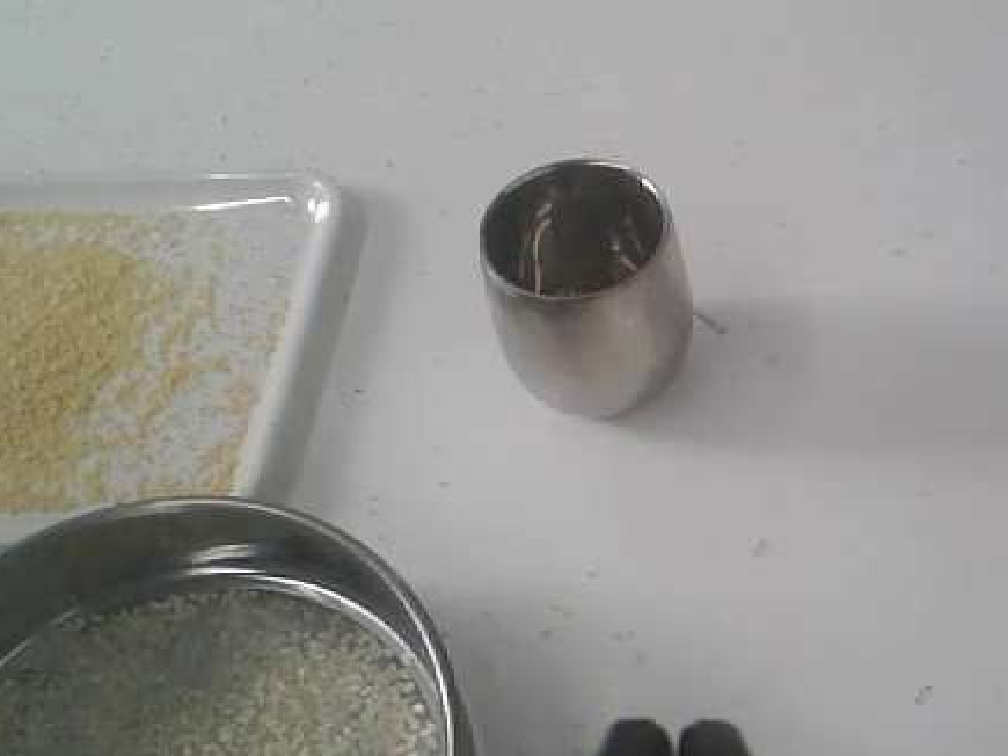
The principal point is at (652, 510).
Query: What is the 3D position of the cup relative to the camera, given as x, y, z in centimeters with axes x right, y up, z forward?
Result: (-2.8, 9.6, 44.0)
